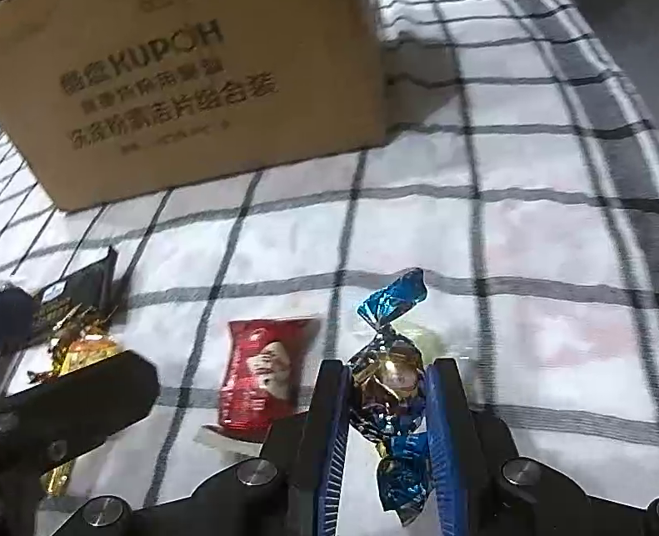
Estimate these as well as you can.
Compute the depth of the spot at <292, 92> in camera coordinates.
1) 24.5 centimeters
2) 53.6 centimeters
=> 1
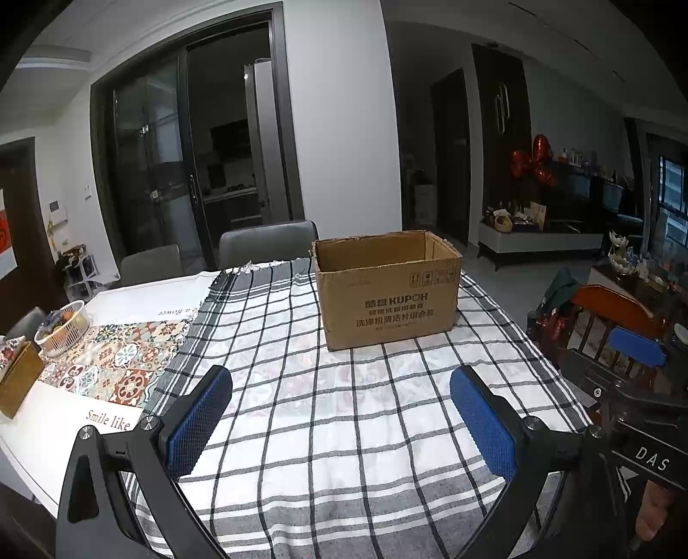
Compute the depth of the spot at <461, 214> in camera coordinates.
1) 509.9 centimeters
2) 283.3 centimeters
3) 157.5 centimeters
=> 2
